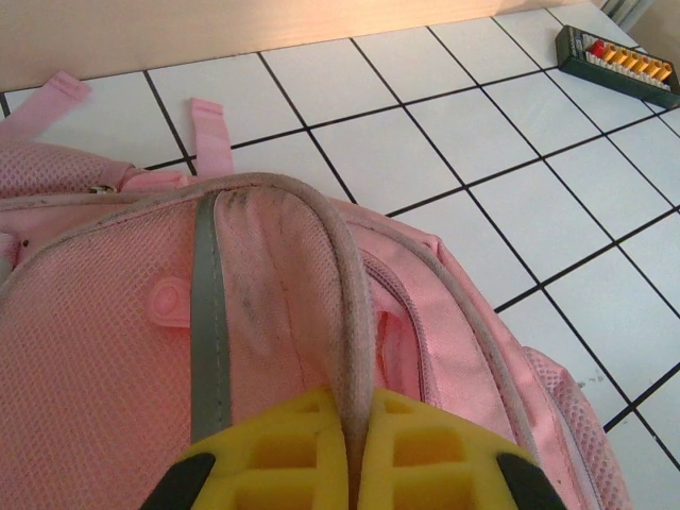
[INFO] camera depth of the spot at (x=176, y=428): 183 mm
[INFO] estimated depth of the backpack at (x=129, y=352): 191 mm
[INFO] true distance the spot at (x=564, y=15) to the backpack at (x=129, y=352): 632 mm
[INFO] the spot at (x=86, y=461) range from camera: 177 mm
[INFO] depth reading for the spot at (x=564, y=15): 538 mm
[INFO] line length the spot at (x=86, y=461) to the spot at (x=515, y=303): 277 mm
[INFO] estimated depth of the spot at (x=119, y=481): 176 mm
